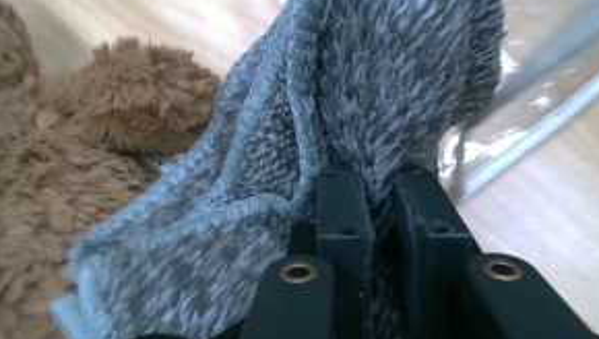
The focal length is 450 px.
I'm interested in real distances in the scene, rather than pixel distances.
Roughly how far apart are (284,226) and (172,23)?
21.5cm

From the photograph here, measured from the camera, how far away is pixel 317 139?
11.2 centimetres

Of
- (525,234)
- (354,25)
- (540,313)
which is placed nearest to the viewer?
(540,313)

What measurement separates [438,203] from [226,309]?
5.6 cm

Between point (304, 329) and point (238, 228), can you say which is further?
point (238, 228)

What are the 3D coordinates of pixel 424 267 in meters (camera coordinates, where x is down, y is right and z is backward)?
(0.017, 0.022, -0.076)

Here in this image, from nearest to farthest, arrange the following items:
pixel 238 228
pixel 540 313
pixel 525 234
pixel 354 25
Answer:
pixel 540 313, pixel 354 25, pixel 238 228, pixel 525 234

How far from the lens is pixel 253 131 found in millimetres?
128

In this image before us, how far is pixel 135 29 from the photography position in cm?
28.7

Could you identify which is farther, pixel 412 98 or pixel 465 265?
pixel 412 98

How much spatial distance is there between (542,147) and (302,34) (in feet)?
0.692

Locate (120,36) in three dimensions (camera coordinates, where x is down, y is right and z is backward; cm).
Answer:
(-8.2, -11.0, -28.5)

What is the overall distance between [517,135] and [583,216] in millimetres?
58

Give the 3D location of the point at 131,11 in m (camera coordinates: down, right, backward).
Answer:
(-0.100, -0.106, -0.291)

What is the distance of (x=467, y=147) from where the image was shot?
0.255 m

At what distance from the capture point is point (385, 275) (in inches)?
3.92

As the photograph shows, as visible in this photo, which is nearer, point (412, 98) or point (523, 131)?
point (412, 98)

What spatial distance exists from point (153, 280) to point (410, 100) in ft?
0.270

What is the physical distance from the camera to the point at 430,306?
0.253ft

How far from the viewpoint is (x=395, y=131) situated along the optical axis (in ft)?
0.342

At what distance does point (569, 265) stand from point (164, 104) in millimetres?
228

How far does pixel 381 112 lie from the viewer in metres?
0.103

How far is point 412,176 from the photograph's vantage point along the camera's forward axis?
0.324 ft
